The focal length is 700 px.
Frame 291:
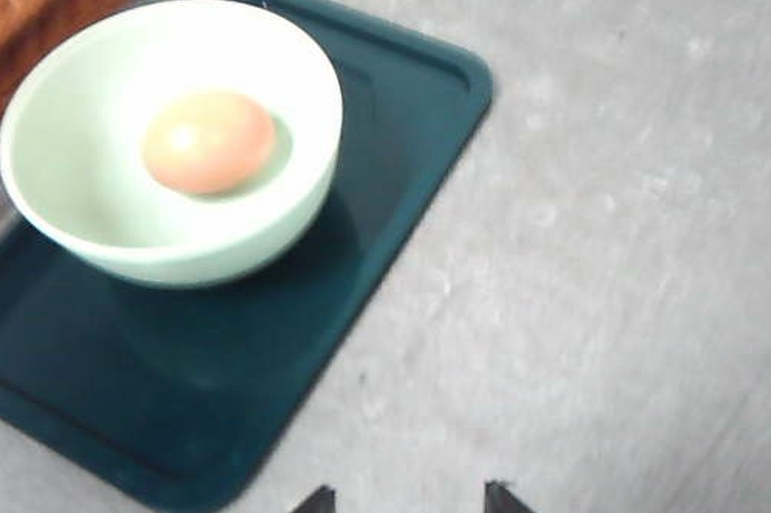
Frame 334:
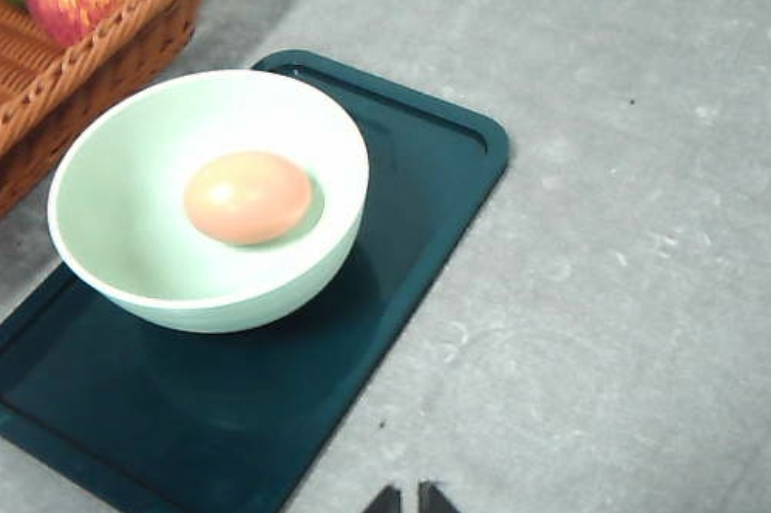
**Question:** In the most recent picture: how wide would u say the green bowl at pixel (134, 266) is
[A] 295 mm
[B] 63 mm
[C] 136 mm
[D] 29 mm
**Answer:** [C]

